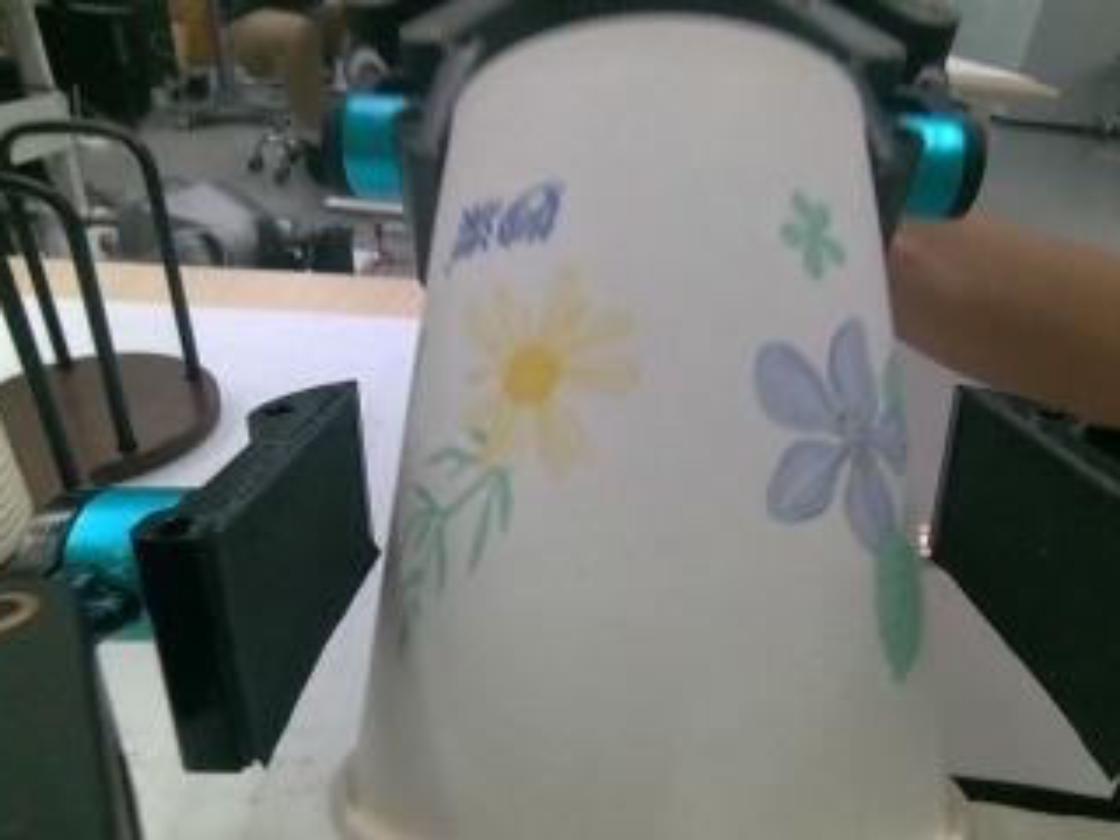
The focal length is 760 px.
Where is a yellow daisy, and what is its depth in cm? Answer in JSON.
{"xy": [544, 362], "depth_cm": 8.5}
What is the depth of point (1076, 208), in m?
3.666
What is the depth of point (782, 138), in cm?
9.4
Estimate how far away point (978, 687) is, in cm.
26.8
